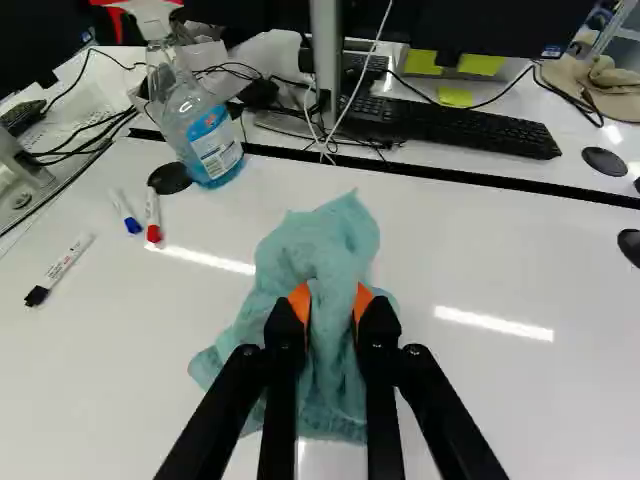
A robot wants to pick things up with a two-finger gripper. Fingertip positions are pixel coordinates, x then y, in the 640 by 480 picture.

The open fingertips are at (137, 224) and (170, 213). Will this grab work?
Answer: No

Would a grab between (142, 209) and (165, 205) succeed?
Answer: Yes

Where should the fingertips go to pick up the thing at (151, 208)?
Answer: [[143, 218], [165, 212]]

